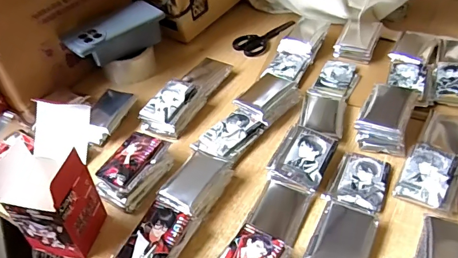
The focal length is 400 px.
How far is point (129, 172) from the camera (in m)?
0.51
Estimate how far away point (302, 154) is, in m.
0.52
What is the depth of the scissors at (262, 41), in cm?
77.9
